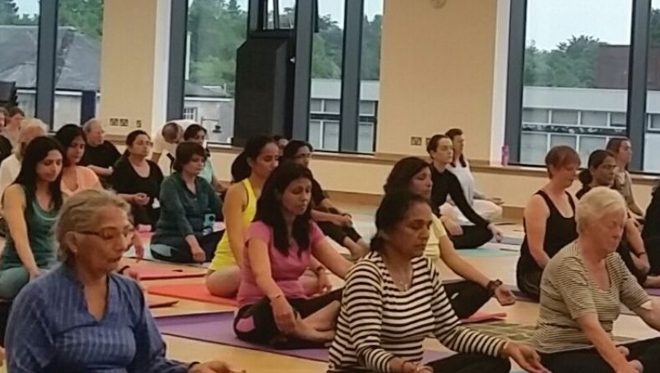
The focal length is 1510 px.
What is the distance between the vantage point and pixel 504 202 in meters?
14.6

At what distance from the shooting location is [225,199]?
301 inches

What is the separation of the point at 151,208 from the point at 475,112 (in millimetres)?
4610

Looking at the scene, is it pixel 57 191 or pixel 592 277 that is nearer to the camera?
pixel 592 277

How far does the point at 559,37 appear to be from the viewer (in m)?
15.4

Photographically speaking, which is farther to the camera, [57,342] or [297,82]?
[297,82]

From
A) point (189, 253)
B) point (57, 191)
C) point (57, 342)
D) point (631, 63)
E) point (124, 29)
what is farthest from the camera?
point (124, 29)

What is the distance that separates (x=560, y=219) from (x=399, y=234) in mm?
3534

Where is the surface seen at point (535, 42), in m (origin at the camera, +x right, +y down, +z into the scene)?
(2.12, -1.49, 15.51)

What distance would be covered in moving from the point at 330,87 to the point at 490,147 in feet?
8.52

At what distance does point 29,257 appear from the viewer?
21.4ft

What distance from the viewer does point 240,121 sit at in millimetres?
17073

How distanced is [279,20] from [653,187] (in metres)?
5.37

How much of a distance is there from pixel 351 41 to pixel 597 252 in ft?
37.9

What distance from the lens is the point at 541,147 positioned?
50.6 ft

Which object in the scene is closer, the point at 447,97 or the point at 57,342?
the point at 57,342

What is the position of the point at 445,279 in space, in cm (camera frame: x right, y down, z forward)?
(66, 54, 864)

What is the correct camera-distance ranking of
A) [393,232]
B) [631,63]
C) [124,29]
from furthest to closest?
[124,29] > [631,63] > [393,232]

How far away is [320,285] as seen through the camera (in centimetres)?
721

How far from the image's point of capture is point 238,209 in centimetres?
755

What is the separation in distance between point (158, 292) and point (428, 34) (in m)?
7.74

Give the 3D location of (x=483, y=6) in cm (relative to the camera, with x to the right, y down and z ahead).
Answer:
(153, -180, 1500)

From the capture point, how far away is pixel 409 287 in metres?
4.77
